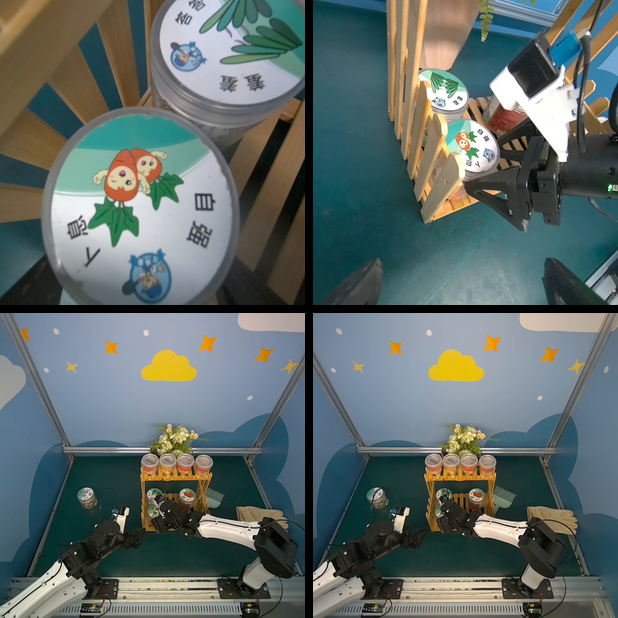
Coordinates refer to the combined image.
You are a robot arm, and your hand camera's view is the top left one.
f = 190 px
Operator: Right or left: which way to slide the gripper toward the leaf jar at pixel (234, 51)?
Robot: right
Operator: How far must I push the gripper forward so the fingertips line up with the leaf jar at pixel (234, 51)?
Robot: 3.9 centimeters
